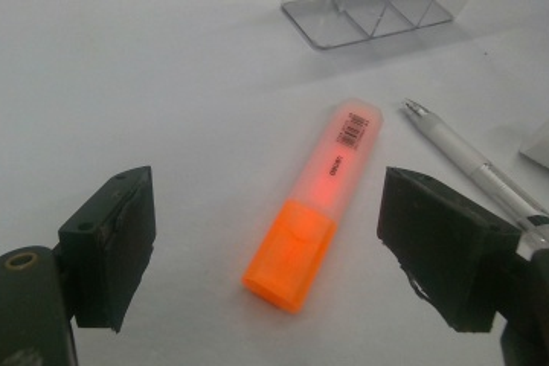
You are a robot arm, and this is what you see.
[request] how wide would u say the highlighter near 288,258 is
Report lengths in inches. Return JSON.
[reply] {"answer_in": 0.9}
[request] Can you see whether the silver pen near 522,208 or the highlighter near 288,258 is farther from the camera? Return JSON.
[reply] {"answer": "silver pen"}
